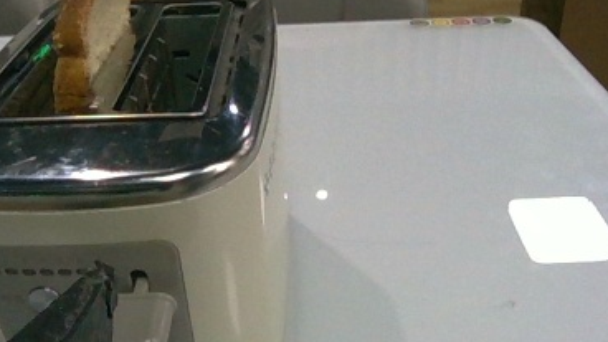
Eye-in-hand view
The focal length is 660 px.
[INFO] forward gap from the gripper tips along the gripper's axis to the toaster seen at (161,187): 130 mm
[INFO] the bread seen at (95,33) separation from fingertips: 260 mm
[INFO] the toaster seen at (161,187) left-right offset from the fingertips: Left: 64 mm
